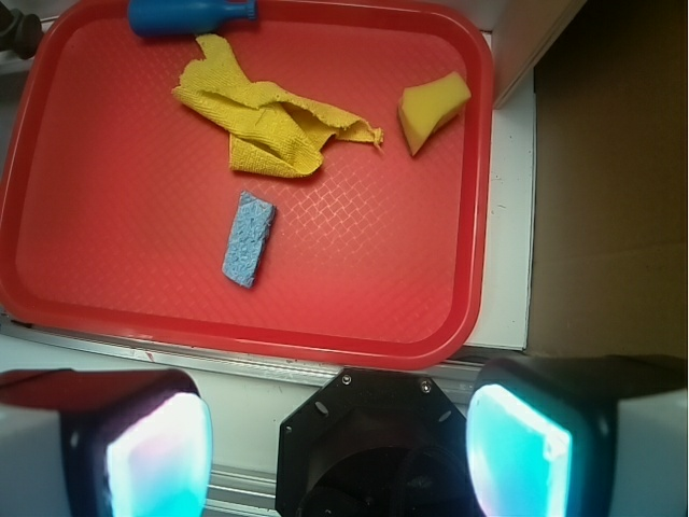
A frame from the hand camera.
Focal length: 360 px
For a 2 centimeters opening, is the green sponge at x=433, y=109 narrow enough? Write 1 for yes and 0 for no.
0
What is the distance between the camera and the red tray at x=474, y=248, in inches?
The camera is 10.8 inches from the red tray at x=474, y=248.
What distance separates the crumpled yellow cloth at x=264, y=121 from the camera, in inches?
About 10.5 inches.
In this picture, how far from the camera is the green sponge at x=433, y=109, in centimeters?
Looks like 26.5 centimeters.
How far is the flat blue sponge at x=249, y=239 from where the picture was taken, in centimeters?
About 27.3 centimeters from the camera.
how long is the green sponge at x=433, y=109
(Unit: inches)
It's about 2.4 inches long.
